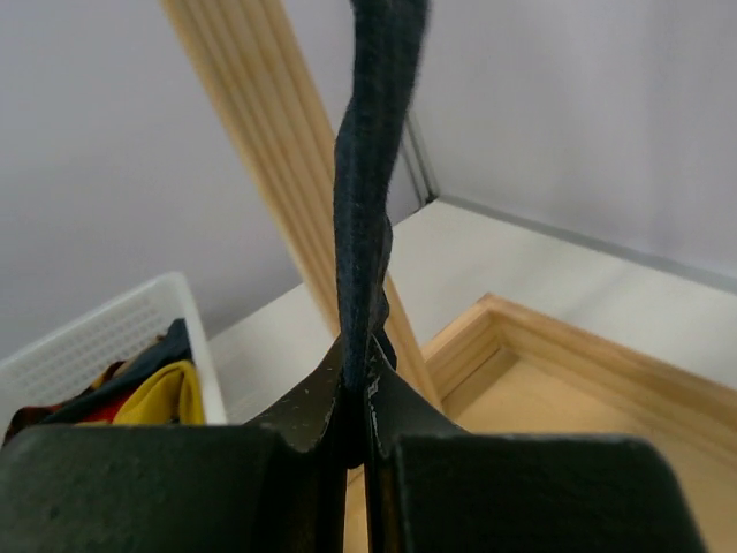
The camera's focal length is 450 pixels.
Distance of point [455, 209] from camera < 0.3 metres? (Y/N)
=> N
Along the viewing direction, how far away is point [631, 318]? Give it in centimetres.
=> 37.4
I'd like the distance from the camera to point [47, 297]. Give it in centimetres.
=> 55.8
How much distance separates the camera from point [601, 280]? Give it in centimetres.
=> 42.3
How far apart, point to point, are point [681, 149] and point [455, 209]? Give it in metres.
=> 0.309
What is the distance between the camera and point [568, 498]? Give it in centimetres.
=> 3.1
